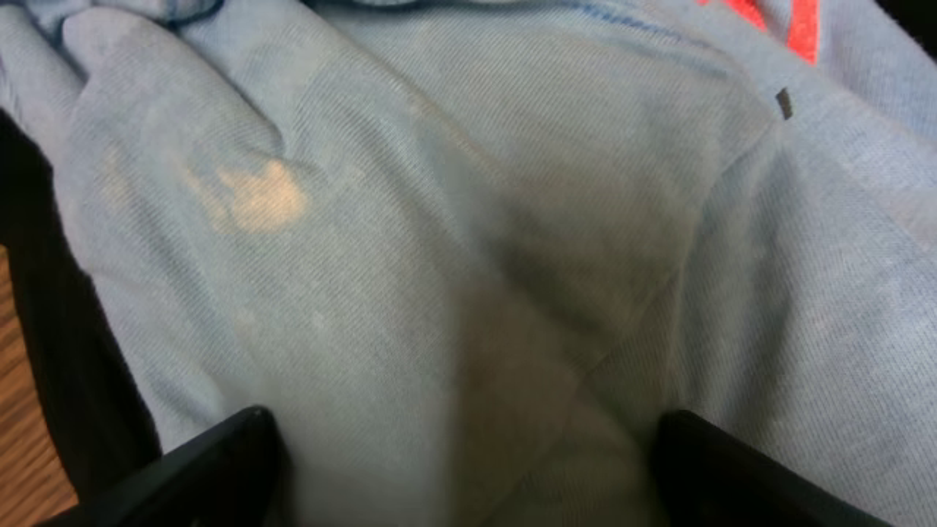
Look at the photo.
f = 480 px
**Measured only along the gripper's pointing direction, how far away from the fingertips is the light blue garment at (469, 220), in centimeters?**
2.0 centimeters

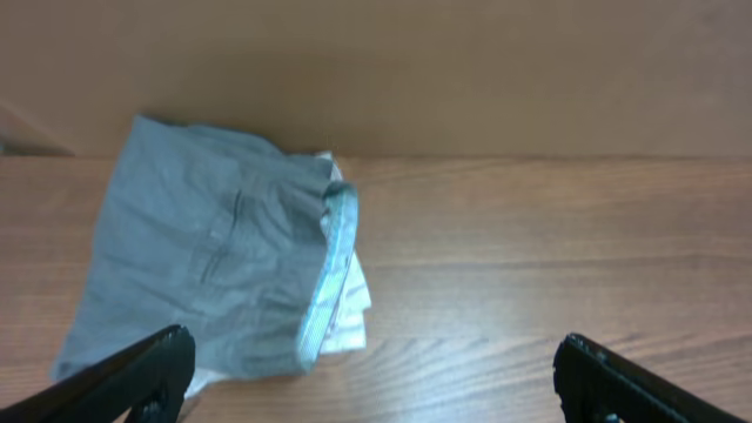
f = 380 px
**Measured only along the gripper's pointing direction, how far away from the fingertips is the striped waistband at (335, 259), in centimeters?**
27.3 centimeters

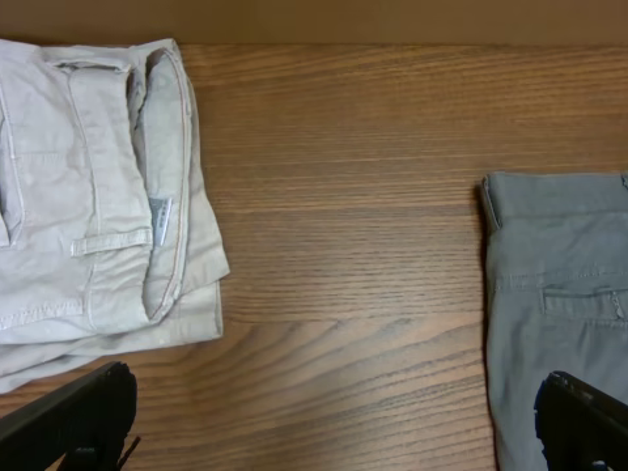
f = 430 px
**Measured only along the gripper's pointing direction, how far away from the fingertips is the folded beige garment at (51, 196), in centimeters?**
21.6 centimeters

